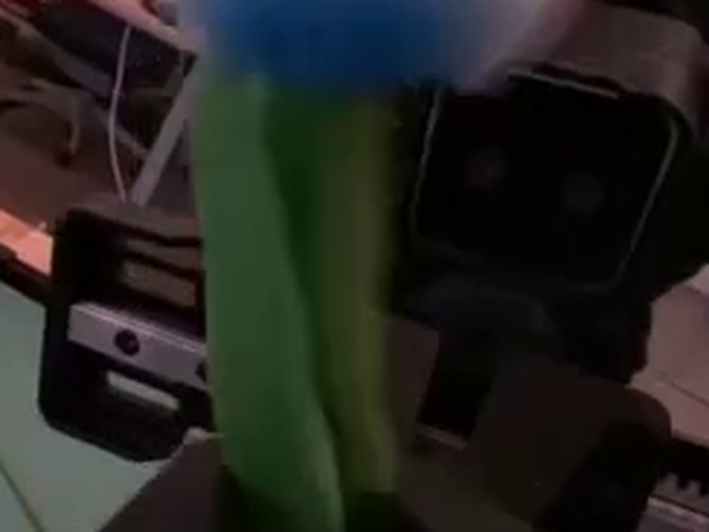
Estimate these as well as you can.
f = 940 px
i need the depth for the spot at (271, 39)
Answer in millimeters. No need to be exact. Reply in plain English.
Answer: The depth is 73 mm.
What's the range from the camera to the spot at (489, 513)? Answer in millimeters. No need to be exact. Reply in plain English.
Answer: Its depth is about 86 mm.
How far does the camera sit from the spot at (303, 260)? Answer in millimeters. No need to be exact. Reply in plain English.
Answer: 83 mm or so.
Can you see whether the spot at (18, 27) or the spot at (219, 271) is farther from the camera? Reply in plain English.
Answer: The spot at (18, 27) is the farther one.
